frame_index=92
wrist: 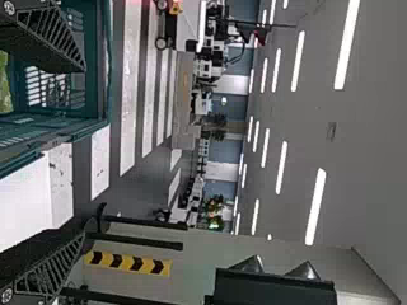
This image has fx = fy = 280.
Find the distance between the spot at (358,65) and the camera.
Roughly 3.43 m.

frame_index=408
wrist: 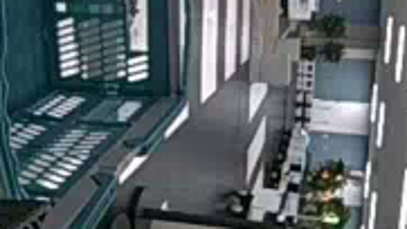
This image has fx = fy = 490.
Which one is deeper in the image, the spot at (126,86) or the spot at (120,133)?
The spot at (126,86) lies farther out.

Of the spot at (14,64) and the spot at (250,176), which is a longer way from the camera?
The spot at (250,176) lies farther out.

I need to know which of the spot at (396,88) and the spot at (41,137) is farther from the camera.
The farther one is the spot at (396,88).

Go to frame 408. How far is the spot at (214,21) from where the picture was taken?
The camera is 4.44 m from the spot at (214,21).

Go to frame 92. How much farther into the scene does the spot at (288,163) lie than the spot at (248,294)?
4.36 m farther.

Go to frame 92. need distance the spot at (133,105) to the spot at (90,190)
Estimated: 1.32 m.

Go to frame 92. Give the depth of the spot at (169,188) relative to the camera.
About 7.18 m from the camera.

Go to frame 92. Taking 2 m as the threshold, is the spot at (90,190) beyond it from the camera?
Yes.

